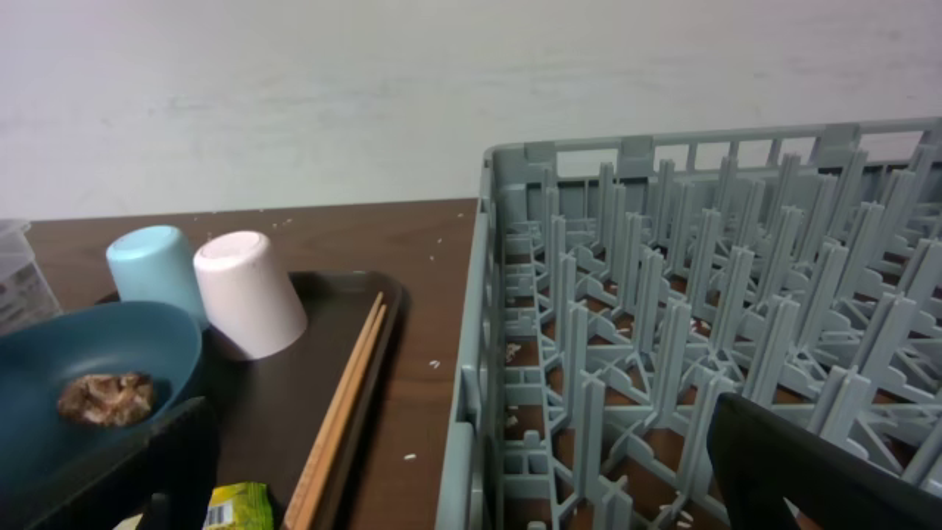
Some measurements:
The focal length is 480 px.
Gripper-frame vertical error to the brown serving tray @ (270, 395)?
0.157 metres down
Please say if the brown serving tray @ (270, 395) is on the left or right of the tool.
left
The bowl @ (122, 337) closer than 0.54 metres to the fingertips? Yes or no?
yes
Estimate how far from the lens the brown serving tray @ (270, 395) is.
0.341 metres
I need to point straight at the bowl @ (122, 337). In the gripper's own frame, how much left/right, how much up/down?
0.270 metres left / 0.135 metres down
